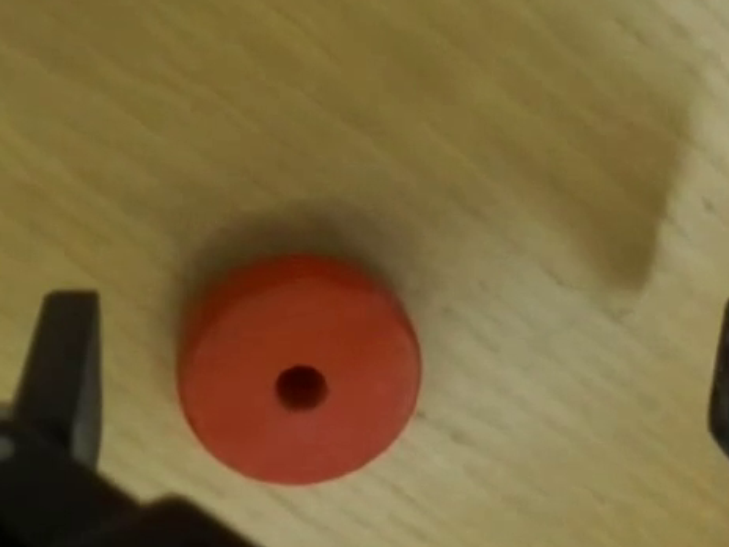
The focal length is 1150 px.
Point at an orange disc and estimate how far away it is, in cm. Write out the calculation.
Location: (297, 362)
Edge pixels: (178, 369), (420, 369)
Size in the image = 420 - 178 = 242 px
Actual size ≈ 3.6 cm
Depth = focal length * actual size / size in the image = 1150 * 3.6 / 242 = 17.1 cm
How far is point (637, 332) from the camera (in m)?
0.181
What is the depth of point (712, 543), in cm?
19.6
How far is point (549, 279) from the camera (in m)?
0.177
